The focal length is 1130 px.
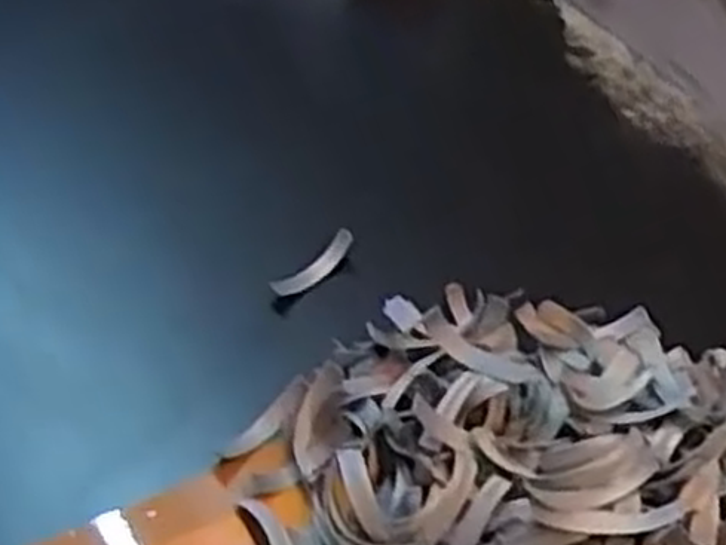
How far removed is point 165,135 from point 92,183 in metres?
0.069

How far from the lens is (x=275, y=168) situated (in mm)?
862

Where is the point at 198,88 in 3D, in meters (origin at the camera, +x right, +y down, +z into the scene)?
(-0.117, -0.131, 0.799)

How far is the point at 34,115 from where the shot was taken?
2.687 ft

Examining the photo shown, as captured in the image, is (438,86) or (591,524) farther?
(438,86)

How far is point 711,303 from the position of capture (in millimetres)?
625

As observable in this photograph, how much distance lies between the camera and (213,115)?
0.821 metres

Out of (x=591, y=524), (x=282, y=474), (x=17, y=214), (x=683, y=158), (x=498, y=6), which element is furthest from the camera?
(x=17, y=214)

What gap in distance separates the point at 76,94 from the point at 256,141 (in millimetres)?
136

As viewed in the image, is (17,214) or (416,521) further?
(17,214)

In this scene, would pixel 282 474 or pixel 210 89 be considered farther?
pixel 210 89

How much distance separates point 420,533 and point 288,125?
1.556 feet

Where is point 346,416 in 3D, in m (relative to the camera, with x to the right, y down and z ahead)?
(-0.007, 0.059, 0.467)

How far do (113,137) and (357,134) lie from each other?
7.07 inches

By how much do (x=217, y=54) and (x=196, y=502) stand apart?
16.15 inches

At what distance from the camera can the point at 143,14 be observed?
765 mm

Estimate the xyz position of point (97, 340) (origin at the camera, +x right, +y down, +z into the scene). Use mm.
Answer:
(-209, 54, 883)

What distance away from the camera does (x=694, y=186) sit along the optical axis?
26.10 inches

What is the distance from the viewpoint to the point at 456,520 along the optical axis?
419 mm

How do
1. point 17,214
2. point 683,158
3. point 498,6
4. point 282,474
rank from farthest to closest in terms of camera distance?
point 17,214 → point 498,6 → point 683,158 → point 282,474

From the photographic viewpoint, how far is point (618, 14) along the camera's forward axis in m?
0.817

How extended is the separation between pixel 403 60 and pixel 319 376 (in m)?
0.359

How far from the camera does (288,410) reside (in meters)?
0.471
